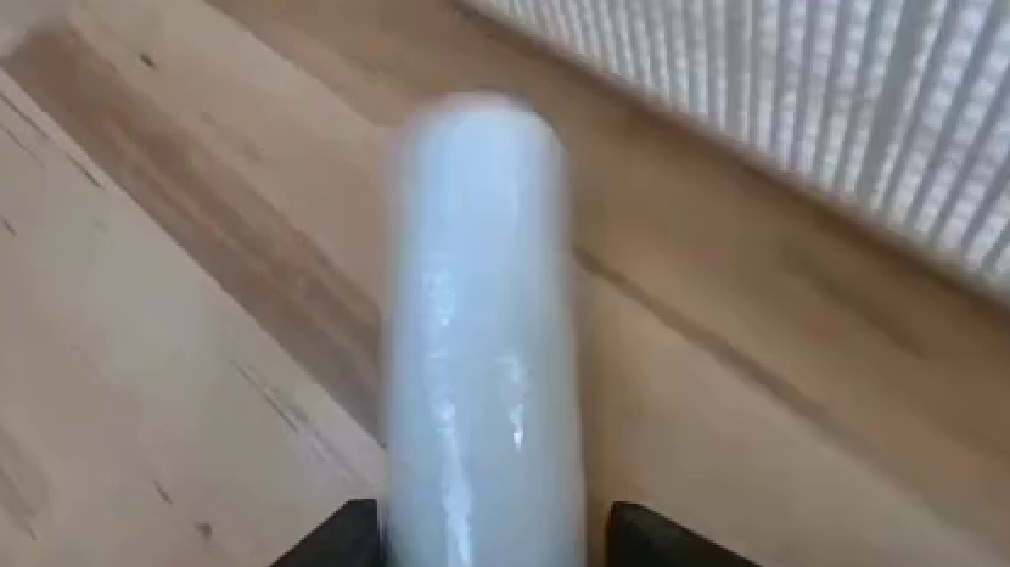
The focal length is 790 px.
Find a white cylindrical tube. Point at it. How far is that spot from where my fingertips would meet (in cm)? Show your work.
Where the fingertips would meet: at (506, 532), depth ≈ 10.9 cm
White cylindrical tube: at (480, 483), depth ≈ 10.1 cm
Forward = object depth − fingertip depth = 10.1 − 10.9 = -0.8 cm
Right of the fingertips ≈ -0.4 cm
Down from the fingertips ≈ -0.8 cm
Straight-line distance = √(forward² + right² + down²) = √((-0.8)² + (-0.4)² + (-0.8)²) = 1.2 cm
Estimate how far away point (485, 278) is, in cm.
10.8
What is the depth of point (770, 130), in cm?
11.1
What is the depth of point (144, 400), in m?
0.145
